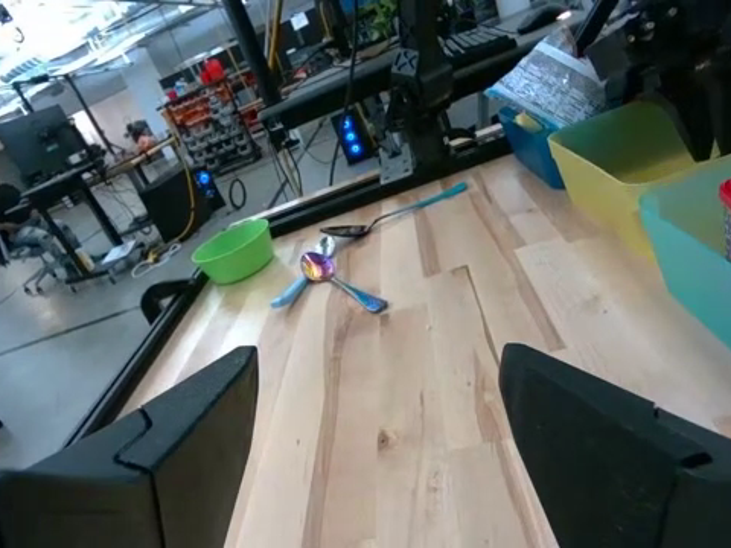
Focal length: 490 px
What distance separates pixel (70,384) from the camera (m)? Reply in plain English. From the viewpoint of this photo, pixel (70,384) is 2.783 meters away.
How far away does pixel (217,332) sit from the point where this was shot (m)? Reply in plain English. Pixel (217,332) sits 0.564 meters from the camera.
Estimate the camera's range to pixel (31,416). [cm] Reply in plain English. Seen from the camera, pixel (31,416) lies at a depth of 260.8 centimeters.
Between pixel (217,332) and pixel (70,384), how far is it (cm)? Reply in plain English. The distance separating pixel (70,384) and pixel (217,332) is roughly 278.0 centimeters.
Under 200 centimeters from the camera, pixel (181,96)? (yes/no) No
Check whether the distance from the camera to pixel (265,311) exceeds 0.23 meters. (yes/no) Yes
